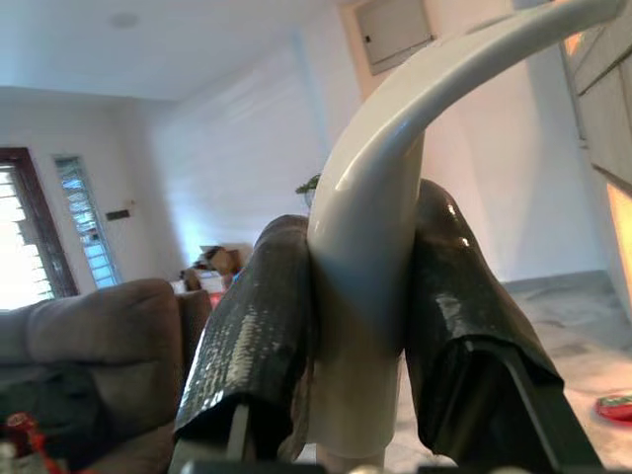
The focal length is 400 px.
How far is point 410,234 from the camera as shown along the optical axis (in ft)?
0.228

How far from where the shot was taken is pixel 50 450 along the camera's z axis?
86.1cm

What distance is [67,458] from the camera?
87.6 cm

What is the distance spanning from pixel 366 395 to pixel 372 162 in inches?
2.02

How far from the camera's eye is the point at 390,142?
61mm

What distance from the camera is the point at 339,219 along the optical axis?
68mm

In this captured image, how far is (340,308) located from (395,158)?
1.16 inches

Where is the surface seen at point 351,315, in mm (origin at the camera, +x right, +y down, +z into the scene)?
(6, 16, 74)

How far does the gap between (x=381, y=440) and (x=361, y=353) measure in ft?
0.111

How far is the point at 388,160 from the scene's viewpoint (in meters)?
0.062

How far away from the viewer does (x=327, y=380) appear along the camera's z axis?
0.085m

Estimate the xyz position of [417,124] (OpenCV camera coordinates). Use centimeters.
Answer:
(1.5, -1.6, 6.0)

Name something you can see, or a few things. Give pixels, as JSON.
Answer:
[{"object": "white wall", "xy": [227, 168]}]

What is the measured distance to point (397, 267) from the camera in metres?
0.070
